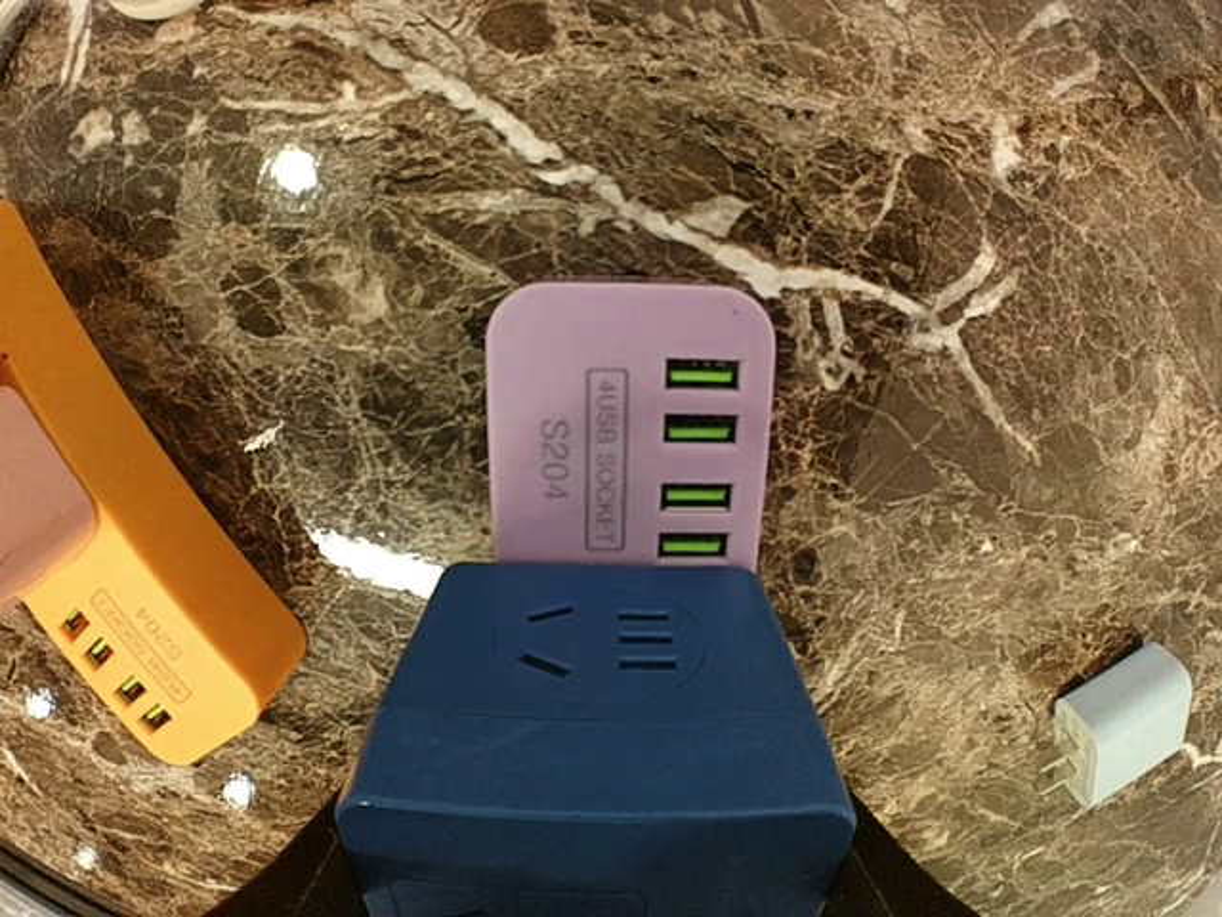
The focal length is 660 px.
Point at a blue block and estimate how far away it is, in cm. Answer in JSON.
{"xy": [596, 744], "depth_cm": 7.1}
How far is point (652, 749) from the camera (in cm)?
7.1
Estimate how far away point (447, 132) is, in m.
0.123
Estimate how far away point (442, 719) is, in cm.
7.5
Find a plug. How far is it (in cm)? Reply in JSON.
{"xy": [631, 390], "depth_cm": 10.7}
